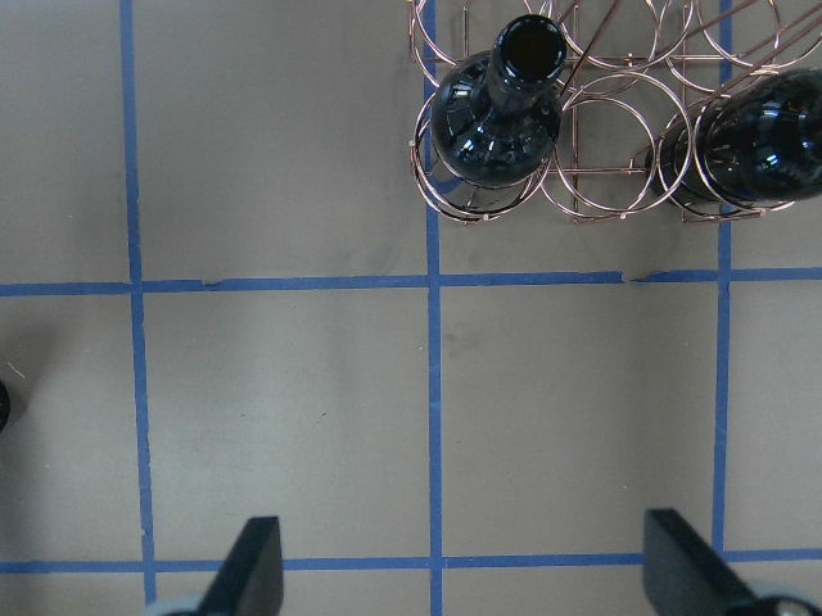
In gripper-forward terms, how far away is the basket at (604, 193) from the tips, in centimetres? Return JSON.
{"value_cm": 33.3}
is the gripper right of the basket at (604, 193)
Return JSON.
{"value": false}
